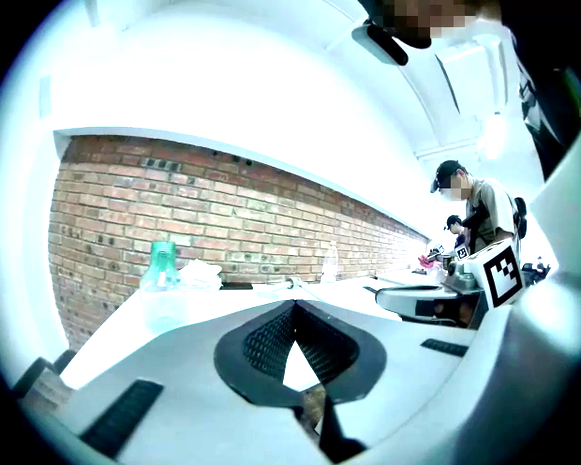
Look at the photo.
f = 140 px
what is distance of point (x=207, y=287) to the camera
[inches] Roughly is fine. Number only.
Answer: 15
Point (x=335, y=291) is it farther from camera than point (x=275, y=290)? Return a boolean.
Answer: true
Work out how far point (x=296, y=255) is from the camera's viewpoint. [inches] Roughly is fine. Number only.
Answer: 21
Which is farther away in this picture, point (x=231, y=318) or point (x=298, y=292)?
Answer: point (x=298, y=292)
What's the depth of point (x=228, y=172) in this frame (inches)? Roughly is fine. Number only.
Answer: 17
